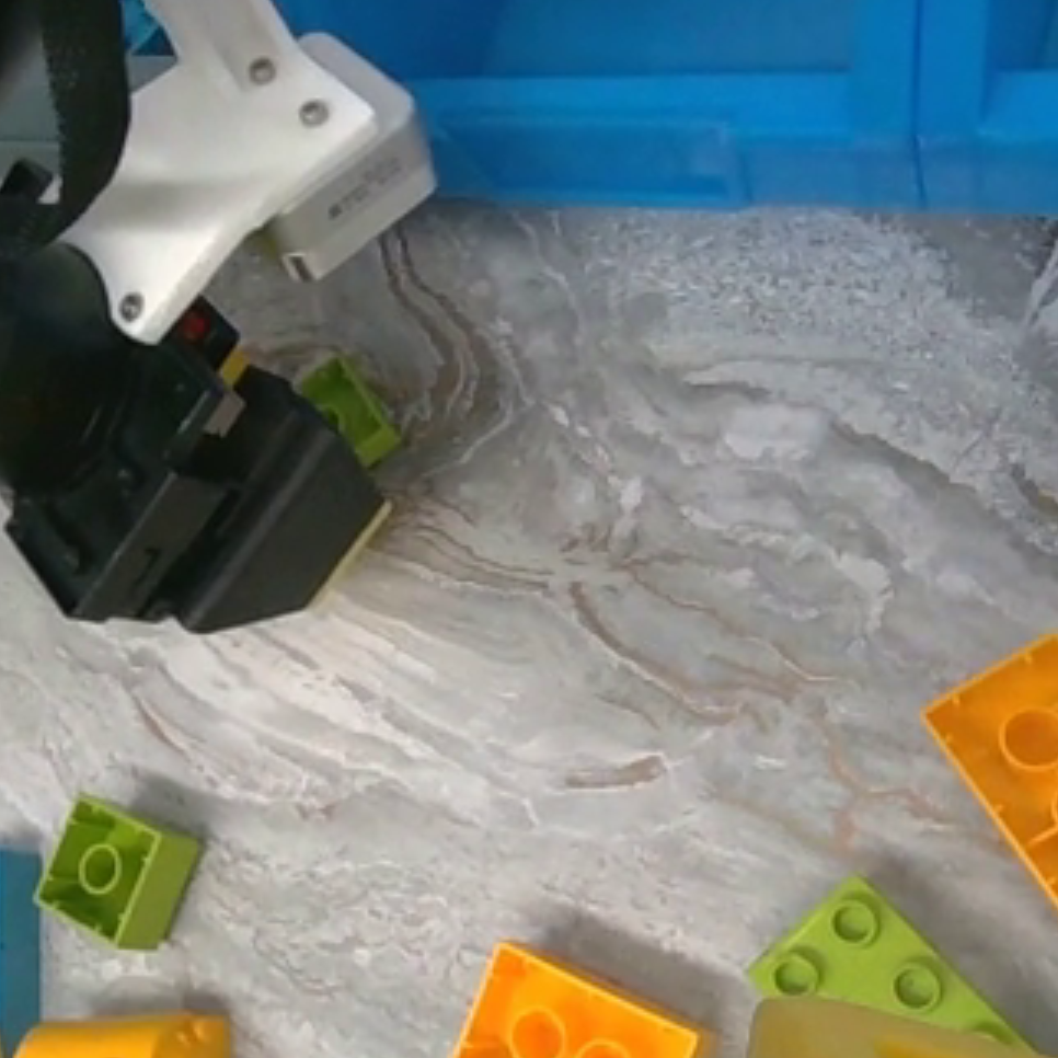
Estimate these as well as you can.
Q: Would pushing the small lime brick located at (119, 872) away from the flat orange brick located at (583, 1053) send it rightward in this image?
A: no
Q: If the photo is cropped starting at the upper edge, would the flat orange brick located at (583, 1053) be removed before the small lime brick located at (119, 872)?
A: no
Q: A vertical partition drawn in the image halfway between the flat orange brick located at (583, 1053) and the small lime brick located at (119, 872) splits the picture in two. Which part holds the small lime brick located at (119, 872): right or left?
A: left
